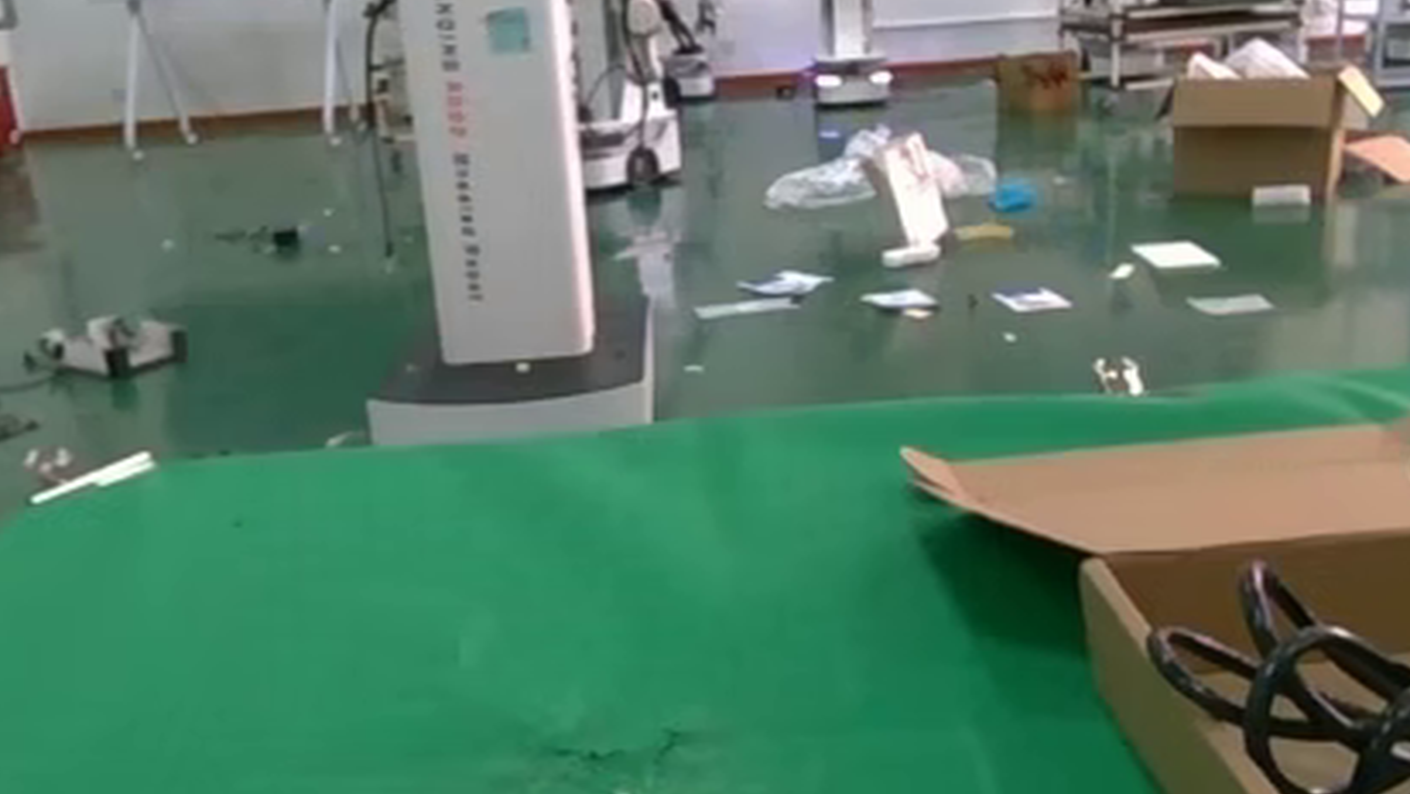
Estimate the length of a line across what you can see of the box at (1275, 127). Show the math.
Real size ~ 31.7 cm
Edge pixels: (1273, 80), (1278, 182)
Size in the image = sqrt((1278 - 1273)**2 + (182 - 80)**2) = 102 px
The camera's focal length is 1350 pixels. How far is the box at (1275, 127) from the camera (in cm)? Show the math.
Depth = focal length * real size / size in the image = 1350 * 31.7 / 102 = 419.6 cm
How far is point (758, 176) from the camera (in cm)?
484.0
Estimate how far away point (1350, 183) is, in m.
4.21
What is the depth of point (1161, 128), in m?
5.11
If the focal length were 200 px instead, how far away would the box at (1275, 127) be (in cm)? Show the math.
Depth = focal length * real size / size in the image = 200 * 31.7 / 102 = 62.2 cm
